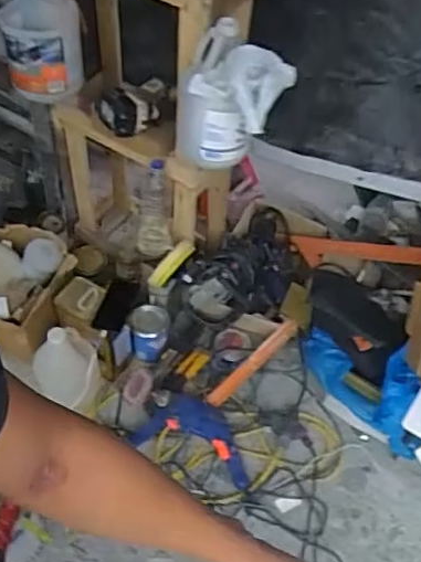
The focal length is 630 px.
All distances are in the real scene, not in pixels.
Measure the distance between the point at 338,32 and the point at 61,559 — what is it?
4.269 ft

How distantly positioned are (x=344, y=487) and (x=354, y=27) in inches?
41.73

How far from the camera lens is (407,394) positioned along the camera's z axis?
1385mm

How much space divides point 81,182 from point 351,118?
74.4 centimetres

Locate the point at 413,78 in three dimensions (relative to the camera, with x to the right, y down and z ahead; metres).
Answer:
(0.450, -0.445, 1.435)

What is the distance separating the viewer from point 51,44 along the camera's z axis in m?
1.24

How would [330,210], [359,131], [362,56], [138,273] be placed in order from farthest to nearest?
[330,210], [138,273], [359,131], [362,56]

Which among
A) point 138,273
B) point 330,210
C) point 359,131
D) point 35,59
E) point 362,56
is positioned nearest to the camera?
point 35,59

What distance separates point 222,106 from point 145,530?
81.6cm

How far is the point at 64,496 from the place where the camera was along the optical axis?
1.490 feet

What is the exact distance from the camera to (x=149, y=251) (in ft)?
5.29

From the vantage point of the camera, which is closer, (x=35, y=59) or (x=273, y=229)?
(x=35, y=59)

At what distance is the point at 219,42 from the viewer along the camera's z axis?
3.739 ft

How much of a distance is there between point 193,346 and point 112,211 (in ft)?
1.84

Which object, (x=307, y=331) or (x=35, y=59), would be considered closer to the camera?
(x=35, y=59)

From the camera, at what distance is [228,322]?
1649 millimetres

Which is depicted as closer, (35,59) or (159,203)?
(35,59)

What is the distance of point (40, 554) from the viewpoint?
138.2 cm

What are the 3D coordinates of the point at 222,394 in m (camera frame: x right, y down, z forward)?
(0.032, 0.299, 1.636)

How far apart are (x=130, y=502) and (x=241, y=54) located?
84.3 centimetres

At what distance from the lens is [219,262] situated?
1.63 metres

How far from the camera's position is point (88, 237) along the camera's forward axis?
73.28 inches

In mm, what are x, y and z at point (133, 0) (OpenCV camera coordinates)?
(-187, -673, 1564)
